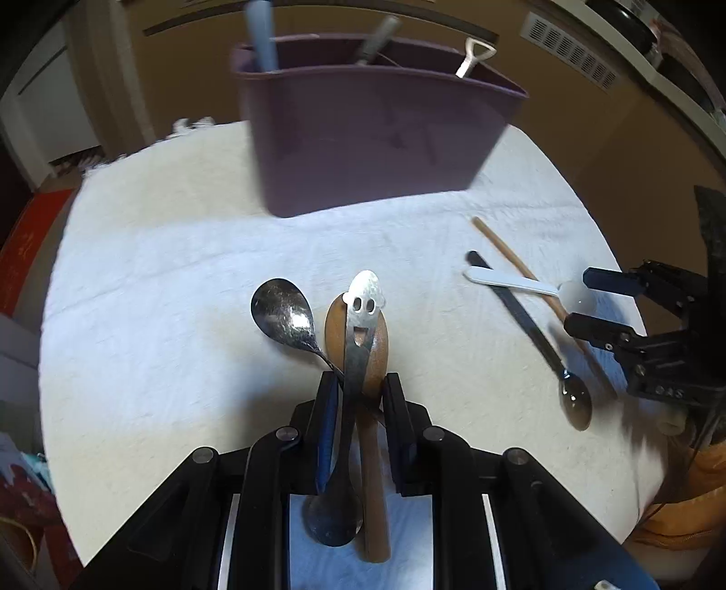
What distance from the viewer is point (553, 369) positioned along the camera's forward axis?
0.164 meters

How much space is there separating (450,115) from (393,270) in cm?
10.8

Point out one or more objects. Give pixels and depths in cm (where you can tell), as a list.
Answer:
- smiley-face handle [363,295]: 12.3 cm
- thin steel spoon [283,308]: 13.5 cm
- steel handle [474,56]
- purple divided caddy [376,135]: 13.8 cm
- pale blue spoon [261,31]
- dark handle [376,39]

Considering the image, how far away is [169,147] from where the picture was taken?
198mm

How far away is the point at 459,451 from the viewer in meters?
0.066

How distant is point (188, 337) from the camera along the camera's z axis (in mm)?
138

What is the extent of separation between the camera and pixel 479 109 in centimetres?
13.4

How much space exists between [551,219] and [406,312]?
0.664ft

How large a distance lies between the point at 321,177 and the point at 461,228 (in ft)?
0.361

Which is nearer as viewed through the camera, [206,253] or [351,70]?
[351,70]

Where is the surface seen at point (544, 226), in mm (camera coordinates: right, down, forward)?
(177, -79, 220)

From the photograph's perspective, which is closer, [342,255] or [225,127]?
[342,255]

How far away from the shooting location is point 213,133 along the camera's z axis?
210mm

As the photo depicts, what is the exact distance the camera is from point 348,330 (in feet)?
0.400

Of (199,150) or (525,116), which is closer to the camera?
(199,150)

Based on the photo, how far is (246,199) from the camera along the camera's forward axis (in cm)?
18.1

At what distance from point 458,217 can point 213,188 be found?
0.194 metres

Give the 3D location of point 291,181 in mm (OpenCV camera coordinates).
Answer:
(-42, -76, 151)
